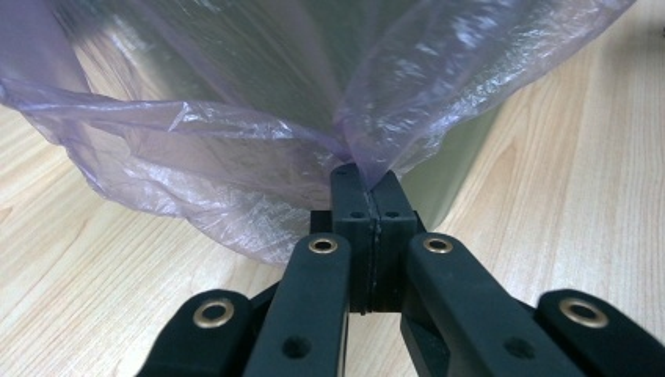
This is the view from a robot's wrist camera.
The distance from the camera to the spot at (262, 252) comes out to 7.2 inches.
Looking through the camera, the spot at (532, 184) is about 8.7 inches away.
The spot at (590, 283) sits 7.0 inches from the camera.
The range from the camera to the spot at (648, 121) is 9.9 inches.
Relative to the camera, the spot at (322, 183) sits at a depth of 5.8 inches.
